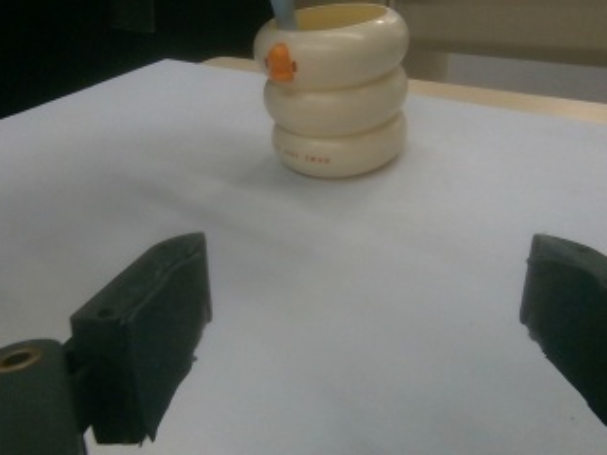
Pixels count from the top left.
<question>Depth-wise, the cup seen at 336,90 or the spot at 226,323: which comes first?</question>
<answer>the spot at 226,323</answer>
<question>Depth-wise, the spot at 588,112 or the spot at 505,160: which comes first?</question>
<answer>the spot at 505,160</answer>
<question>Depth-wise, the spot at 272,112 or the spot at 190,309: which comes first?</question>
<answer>the spot at 190,309</answer>
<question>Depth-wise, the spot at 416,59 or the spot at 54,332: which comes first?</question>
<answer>the spot at 54,332</answer>
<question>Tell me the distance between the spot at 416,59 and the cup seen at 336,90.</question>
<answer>163.2 cm</answer>
